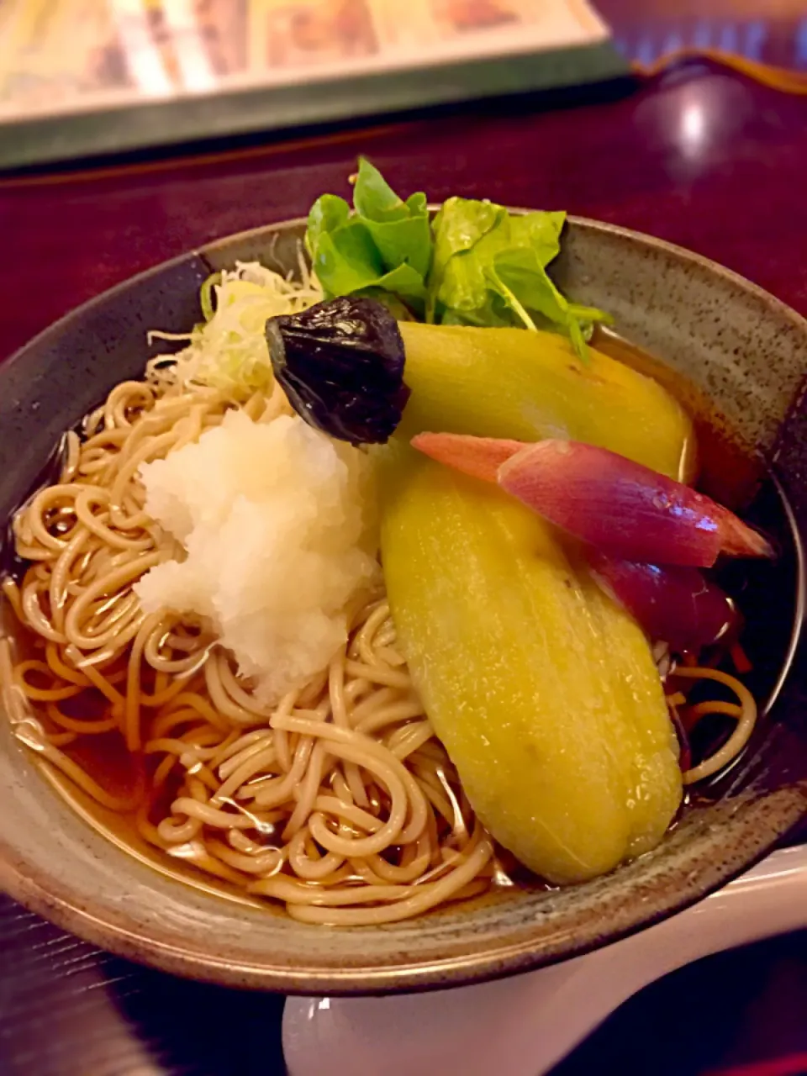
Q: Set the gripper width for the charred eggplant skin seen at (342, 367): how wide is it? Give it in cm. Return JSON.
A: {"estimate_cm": 3}
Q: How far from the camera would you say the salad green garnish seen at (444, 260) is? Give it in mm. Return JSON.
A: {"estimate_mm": 345}
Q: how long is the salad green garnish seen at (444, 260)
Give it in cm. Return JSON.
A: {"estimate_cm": 8}
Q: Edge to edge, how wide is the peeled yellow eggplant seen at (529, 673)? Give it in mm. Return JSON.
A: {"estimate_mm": 45}
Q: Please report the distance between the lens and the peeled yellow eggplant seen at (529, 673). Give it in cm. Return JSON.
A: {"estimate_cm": 26}
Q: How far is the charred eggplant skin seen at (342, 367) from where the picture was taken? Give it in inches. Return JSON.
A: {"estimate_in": 11}
